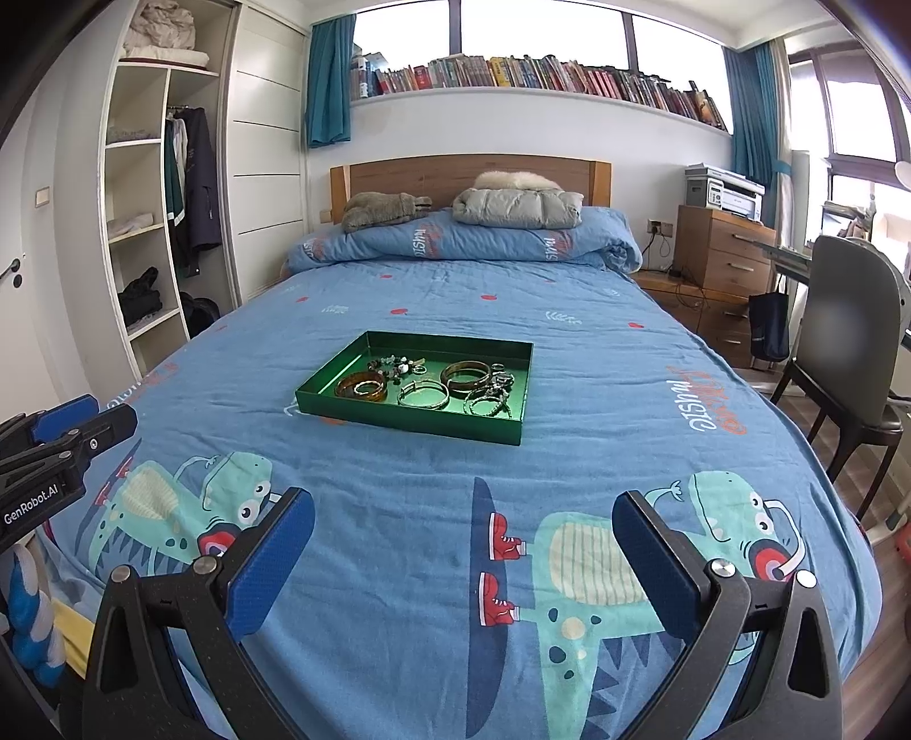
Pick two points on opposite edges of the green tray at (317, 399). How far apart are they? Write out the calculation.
Actual span ~ 30.9 cm
Edge pixels: (318, 369), (526, 394)
Span in pixels = sqrt((526 - 318)**2 + (394 - 369)**2) = 209 px
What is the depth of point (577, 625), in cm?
21.4
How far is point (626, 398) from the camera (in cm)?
47.7
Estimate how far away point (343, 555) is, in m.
0.275
